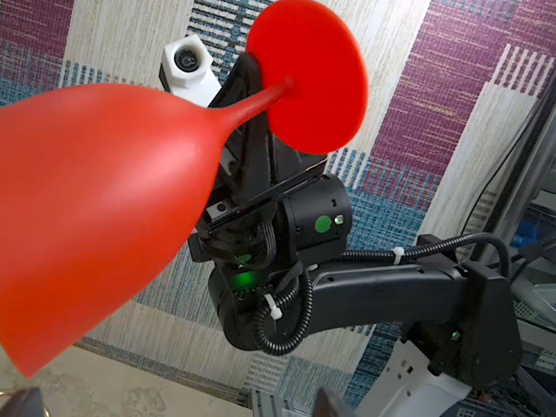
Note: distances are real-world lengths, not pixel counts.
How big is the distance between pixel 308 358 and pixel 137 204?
2.627 feet

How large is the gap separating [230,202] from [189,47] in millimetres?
123

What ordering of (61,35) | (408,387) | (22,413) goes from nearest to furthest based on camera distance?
(22,413)
(408,387)
(61,35)

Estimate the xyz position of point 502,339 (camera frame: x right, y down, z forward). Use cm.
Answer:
(20.0, 11.4, 45.3)

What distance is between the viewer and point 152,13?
24.57 inches

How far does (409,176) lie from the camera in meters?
0.779

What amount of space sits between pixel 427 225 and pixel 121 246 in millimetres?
758

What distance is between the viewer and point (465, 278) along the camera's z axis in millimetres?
444

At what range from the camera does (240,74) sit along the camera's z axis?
0.728 feet

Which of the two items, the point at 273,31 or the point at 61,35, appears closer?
the point at 273,31

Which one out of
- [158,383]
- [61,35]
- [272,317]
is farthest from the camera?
[158,383]

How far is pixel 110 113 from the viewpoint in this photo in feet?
0.393

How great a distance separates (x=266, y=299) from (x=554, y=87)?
657 mm

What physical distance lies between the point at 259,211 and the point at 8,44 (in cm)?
61.8

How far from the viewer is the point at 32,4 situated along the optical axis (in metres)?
0.590

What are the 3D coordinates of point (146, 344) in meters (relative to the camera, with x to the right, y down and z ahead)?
(-0.277, 0.265, 0.803)

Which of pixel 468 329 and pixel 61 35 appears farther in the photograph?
pixel 61 35

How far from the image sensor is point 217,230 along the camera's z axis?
27.3 cm

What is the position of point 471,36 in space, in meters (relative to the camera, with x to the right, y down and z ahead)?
(0.294, -0.261, 0.725)

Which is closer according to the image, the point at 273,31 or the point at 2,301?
the point at 2,301

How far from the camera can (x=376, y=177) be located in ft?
2.525

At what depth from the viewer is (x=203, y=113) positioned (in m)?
0.155

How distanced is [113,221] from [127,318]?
750 mm
